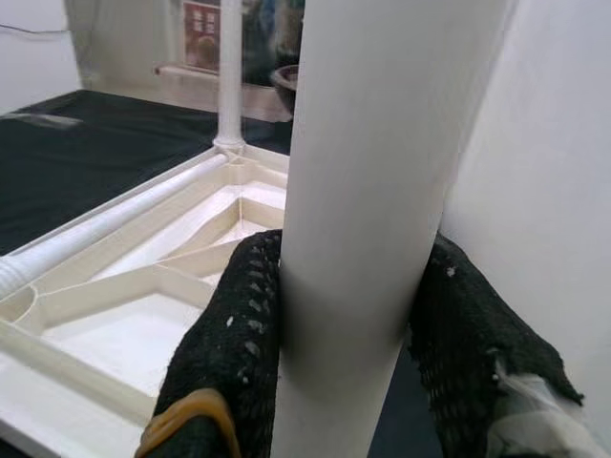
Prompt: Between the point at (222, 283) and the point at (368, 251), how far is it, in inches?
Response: 1.1

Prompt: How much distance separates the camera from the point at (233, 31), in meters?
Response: 0.558

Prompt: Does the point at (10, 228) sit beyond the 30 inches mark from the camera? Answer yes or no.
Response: no

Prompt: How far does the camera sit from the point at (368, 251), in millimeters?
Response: 68

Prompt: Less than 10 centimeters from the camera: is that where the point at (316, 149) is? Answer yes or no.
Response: yes

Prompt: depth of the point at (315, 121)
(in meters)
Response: 0.065

